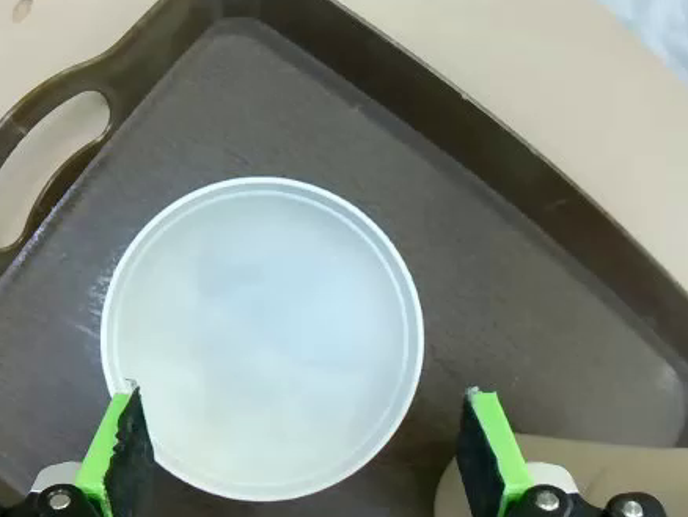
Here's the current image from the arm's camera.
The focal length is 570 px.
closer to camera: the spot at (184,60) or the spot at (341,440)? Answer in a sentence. Of the spot at (184,60) and the spot at (341,440), nearest the camera position is the spot at (341,440).
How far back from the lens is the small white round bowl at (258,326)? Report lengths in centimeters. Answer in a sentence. The camera is separated from the small white round bowl at (258,326) by 22.6 centimetres.
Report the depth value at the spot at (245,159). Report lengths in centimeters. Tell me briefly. The spot at (245,159) is at a depth of 25.3 centimetres.
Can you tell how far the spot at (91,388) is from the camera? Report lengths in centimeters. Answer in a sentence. The z-distance from the camera to the spot at (91,388) is 22.5 centimetres.
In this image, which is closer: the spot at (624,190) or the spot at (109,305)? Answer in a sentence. Of the spot at (624,190) and the spot at (109,305), nearest the camera position is the spot at (109,305).
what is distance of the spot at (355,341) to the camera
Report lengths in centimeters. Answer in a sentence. Relative to the camera, the spot at (355,341) sits at a depth of 22.3 centimetres.
